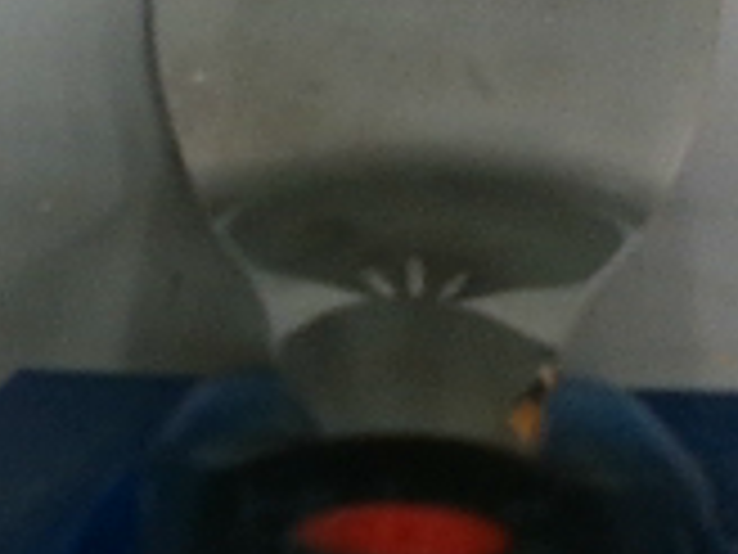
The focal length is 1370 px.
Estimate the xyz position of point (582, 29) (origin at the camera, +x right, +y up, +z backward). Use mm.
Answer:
(15, 18, -100)

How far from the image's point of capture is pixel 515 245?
0.095 metres

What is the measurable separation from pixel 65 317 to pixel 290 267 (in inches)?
0.75

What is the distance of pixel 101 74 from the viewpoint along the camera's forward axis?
4.11 inches

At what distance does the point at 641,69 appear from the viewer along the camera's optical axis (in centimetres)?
10.0

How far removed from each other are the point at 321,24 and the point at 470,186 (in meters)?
0.016

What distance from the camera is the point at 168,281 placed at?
10.2 centimetres

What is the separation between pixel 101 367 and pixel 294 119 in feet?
0.076

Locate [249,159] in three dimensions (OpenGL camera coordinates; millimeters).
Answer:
(-9, 8, -98)

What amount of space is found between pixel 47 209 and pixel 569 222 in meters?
0.039

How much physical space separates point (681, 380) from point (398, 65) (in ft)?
0.101

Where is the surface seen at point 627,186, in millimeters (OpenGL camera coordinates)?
(18, 6, -98)

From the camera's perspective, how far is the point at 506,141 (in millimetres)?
98

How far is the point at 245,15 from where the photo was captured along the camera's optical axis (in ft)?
0.328

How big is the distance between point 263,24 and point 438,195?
1.8 centimetres

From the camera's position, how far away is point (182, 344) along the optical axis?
10.1cm

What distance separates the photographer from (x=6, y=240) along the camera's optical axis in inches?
4.03

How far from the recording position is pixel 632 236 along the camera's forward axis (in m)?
0.097
